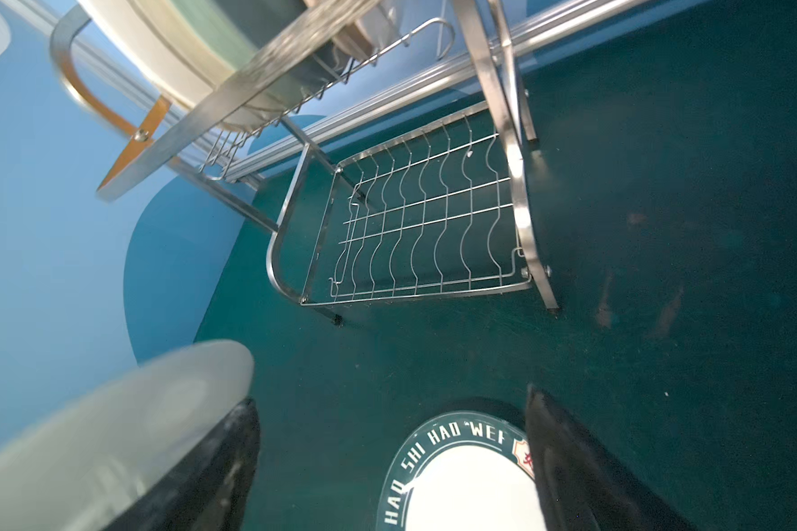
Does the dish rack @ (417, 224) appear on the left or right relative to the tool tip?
right
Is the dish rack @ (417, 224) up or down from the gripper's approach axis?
down
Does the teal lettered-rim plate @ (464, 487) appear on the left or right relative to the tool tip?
right
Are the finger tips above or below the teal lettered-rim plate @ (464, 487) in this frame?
above
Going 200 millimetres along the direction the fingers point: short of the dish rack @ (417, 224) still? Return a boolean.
true
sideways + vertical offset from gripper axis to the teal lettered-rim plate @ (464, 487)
right 7.9 centimetres, then down 24.4 centimetres
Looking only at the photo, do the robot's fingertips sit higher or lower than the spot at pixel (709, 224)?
lower
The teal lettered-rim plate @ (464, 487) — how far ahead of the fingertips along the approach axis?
roughly 9.7 centimetres
